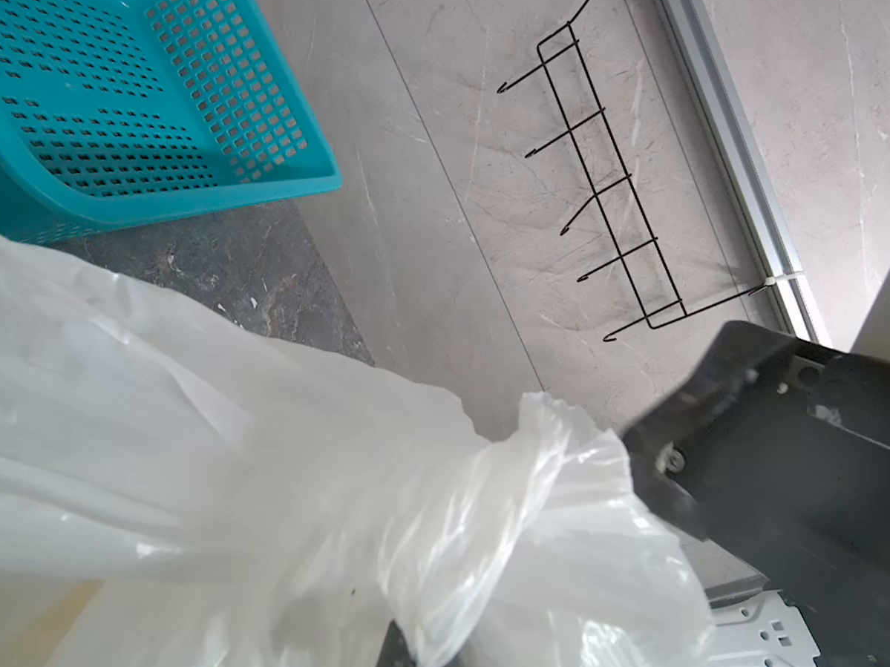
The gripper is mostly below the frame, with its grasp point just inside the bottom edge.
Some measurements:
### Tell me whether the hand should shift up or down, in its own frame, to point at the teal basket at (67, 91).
up

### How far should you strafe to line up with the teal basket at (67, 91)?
262 mm to the left

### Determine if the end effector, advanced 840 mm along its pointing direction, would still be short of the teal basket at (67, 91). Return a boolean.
false

